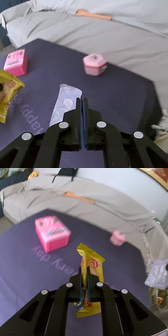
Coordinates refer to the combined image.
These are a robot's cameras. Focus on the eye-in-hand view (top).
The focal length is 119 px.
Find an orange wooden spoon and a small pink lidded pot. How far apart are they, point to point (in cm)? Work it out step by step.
Orange wooden spoon: at (93, 14), depth ≈ 93.8 cm
Small pink lidded pot: at (94, 64), depth ≈ 32.6 cm
Offset in the image plane ≈ 48.4 cm
Depth offset = 93.8 - 32.6 = 61.2 cm
Straight-line distance = sqrt(offset in the image plane^2 + depth offset^2) = sqrt(48.4^2 + 61.2^2) = 78.0 cm
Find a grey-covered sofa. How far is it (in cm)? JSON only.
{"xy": [118, 29], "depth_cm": 66.6}
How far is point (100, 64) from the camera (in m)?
0.325
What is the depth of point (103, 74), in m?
0.342
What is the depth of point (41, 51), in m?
0.484
